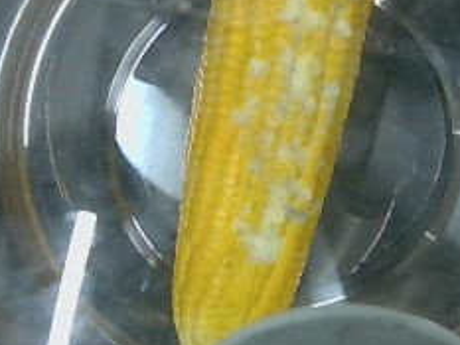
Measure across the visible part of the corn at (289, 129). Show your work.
Physical span: about 4.7 cm
Opposite edges: (195, 111), (342, 139)
Span in the image = sqrt((342 - 195)^2 + (139 - 111)^2) = 150 px
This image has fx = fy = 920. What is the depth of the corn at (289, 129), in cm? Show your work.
Depth = focal length * physical span / span in the image = 920 * 4.7 / 150 = 28.8 cm
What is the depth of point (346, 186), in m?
0.322
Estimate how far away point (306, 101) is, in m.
0.281
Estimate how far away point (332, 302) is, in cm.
31.7
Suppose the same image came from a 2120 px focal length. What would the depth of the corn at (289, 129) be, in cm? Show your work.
Depth = focal length * physical span / span in the image = 2120 * 4.7 / 150 = 66.4 cm
